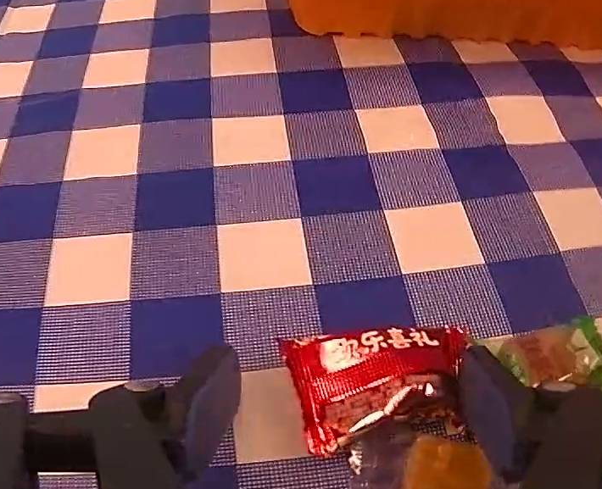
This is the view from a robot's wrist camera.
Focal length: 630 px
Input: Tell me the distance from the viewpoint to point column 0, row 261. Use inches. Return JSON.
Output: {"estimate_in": 7.7}
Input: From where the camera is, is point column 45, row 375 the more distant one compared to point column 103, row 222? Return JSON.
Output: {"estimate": false}
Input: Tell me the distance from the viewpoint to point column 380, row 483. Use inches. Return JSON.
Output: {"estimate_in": 5.9}
